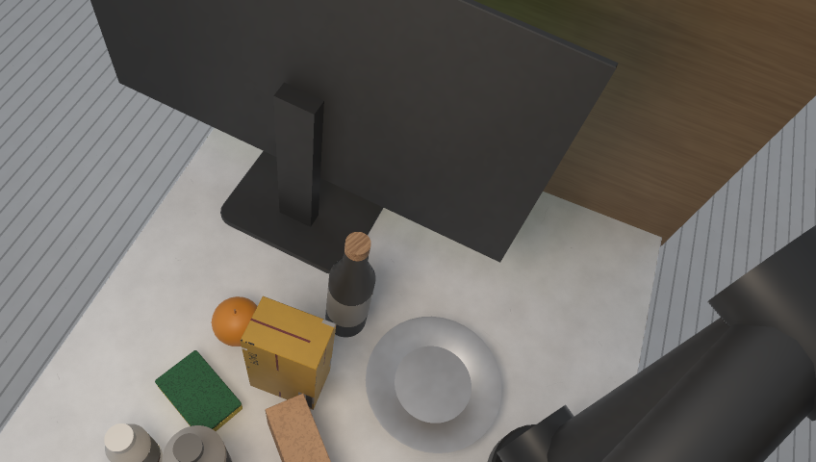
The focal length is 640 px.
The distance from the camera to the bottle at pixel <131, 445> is 28 inches.
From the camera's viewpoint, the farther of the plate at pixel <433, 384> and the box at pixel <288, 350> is the plate.
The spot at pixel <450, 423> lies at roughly 35 inches from the camera.
